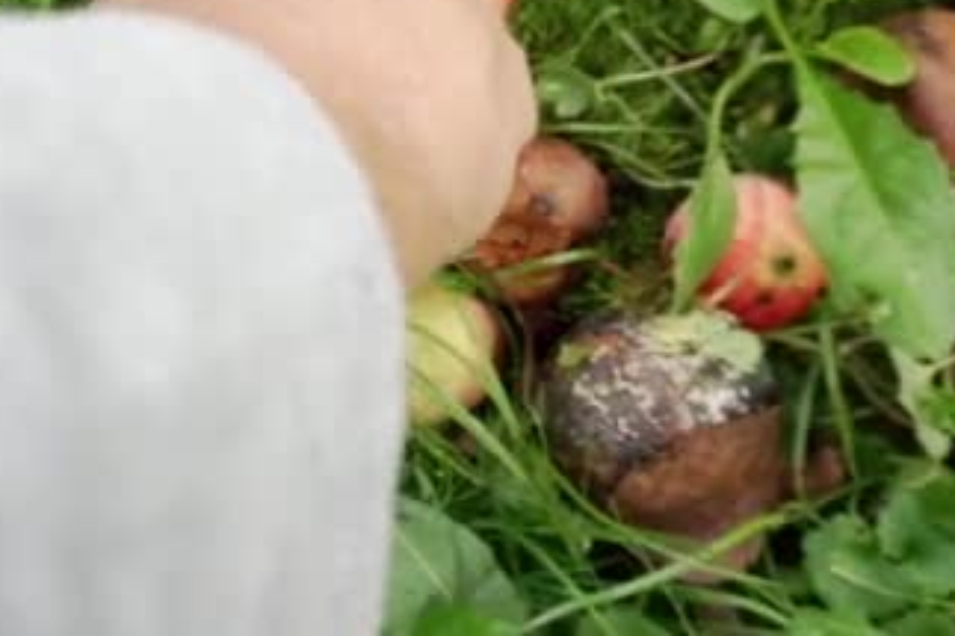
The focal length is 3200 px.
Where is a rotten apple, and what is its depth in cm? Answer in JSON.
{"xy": [669, 424], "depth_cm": 76.1}
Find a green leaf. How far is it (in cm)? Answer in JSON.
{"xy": [885, 217], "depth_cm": 77.2}
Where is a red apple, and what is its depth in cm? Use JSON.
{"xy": [761, 258], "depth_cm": 78.7}
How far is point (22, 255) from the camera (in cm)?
48.4
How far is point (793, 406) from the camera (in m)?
0.797
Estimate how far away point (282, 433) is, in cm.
53.2
